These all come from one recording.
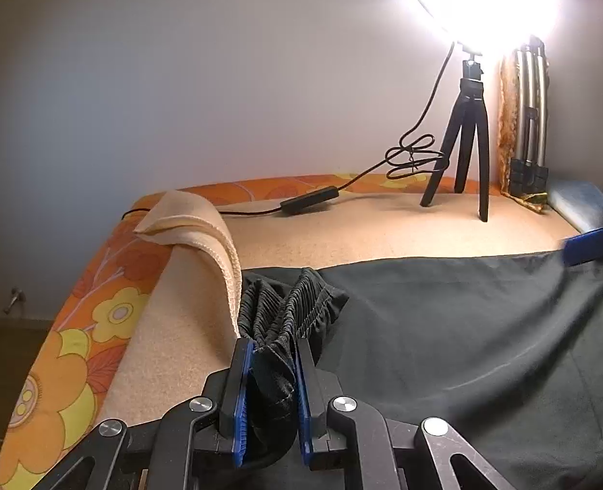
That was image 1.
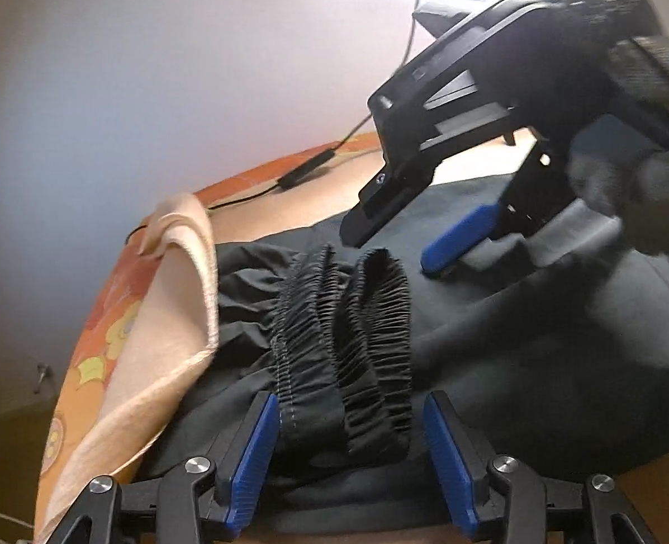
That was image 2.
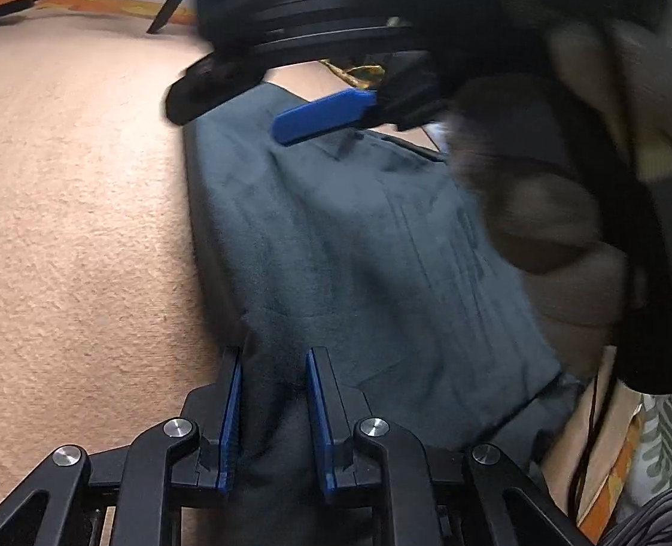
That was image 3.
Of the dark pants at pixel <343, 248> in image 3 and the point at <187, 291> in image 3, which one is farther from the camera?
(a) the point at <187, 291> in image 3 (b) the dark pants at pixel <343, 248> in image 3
b
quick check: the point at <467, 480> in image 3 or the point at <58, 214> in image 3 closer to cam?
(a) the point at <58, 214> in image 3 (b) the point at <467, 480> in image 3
b
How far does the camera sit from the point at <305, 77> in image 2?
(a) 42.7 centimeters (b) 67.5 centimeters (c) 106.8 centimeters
a
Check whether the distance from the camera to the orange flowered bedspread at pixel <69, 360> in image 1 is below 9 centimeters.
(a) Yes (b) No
b
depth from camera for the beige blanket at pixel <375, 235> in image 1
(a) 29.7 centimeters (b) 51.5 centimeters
a
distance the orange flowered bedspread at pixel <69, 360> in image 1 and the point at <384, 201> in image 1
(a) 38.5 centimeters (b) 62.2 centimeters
a
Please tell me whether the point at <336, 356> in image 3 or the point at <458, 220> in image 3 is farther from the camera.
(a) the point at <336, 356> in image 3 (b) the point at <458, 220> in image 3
b
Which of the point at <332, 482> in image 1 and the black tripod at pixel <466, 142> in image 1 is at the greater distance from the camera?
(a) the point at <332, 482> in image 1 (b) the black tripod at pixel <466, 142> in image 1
b
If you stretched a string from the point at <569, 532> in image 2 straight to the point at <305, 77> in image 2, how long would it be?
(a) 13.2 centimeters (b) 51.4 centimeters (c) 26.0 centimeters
b
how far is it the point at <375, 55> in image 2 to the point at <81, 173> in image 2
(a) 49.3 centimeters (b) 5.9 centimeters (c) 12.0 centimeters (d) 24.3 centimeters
a
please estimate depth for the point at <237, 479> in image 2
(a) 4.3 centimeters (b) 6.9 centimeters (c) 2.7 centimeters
b
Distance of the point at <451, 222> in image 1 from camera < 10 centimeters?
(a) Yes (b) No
b
